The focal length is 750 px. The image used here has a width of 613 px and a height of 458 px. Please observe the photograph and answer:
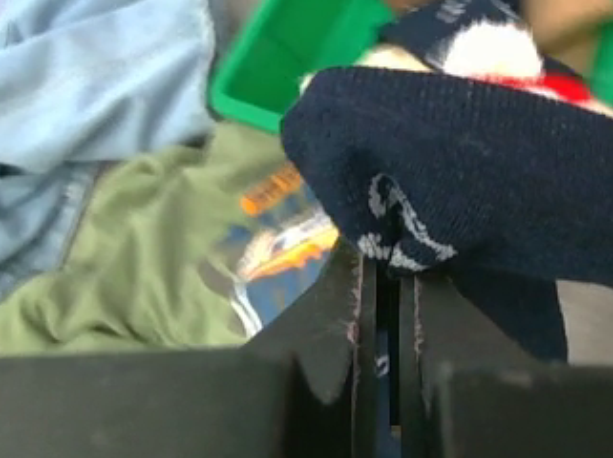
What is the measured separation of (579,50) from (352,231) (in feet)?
1.096

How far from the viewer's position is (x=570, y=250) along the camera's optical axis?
0.119m

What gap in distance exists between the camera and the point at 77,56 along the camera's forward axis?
55.6 centimetres

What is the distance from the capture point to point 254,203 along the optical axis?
0.470 m

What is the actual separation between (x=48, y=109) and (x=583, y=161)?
0.492m

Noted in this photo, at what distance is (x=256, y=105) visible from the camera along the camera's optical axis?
19.12 inches

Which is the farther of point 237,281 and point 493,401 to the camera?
point 237,281

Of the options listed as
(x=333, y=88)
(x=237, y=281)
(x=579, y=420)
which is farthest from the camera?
(x=237, y=281)

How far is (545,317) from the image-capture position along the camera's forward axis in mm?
143

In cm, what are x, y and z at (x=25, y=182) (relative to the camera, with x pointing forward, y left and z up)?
(57.4, 20.2, 3.5)

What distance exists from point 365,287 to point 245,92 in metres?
0.379

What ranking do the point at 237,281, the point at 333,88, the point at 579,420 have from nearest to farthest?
the point at 579,420
the point at 333,88
the point at 237,281

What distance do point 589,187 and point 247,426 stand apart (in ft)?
0.305

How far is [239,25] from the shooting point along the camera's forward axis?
0.568 metres

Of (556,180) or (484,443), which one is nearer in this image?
(484,443)

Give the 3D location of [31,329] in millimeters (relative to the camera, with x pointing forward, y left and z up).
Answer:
(469, 159, -57)

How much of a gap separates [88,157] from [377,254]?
1.562 ft

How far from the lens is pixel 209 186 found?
0.477m

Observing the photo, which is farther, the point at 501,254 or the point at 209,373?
the point at 501,254

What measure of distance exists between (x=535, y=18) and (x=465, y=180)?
1.069 feet

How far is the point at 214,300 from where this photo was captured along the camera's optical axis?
433mm

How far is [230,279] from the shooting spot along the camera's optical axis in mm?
423

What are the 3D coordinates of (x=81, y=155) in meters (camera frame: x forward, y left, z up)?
(0.561, 0.160, 0.054)
